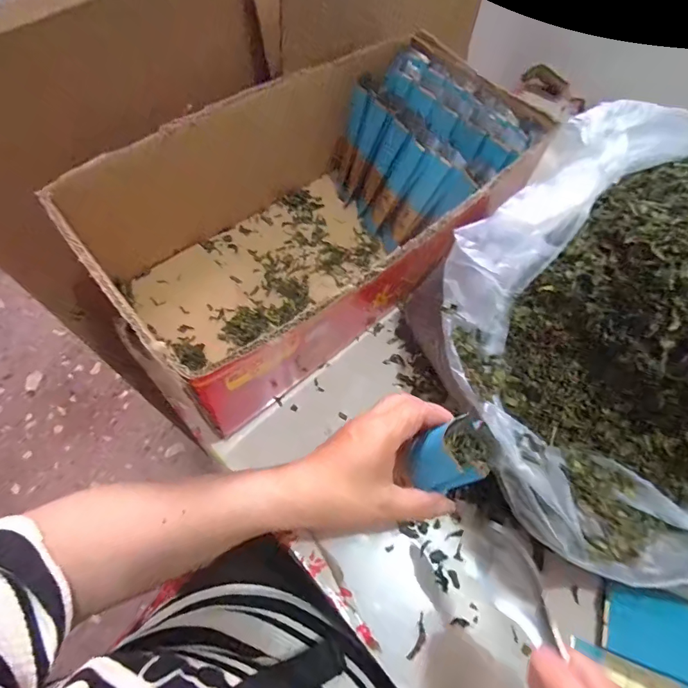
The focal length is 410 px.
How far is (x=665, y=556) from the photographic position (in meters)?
0.27

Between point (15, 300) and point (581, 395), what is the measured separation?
154.0cm

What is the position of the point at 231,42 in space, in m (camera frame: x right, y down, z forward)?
(-0.122, -0.327, 0.444)

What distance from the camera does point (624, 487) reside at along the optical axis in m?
0.30

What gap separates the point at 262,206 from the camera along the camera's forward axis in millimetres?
530

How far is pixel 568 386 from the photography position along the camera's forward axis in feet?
1.10

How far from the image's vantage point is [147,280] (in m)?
0.45

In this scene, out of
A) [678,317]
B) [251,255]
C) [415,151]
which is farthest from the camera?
[251,255]

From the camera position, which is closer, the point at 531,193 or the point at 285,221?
the point at 531,193

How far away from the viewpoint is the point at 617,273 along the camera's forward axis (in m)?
0.30

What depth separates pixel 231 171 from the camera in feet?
1.55

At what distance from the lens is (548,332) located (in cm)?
32.9

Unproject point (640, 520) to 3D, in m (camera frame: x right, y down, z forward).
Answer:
(0.208, 0.123, 0.288)

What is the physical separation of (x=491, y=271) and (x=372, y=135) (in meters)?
0.24

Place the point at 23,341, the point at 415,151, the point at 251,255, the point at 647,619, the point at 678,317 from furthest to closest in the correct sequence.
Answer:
the point at 23,341 > the point at 251,255 > the point at 415,151 > the point at 647,619 > the point at 678,317

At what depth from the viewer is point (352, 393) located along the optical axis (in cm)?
42.0

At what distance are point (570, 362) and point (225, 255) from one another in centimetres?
37.7

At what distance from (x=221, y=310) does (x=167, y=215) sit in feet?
0.39

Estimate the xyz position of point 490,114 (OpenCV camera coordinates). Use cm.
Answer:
(15.6, -24.5, 43.8)

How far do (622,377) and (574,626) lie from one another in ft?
0.67

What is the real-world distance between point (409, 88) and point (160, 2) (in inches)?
9.99

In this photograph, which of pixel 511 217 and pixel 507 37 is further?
pixel 507 37

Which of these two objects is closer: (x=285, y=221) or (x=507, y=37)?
(x=285, y=221)
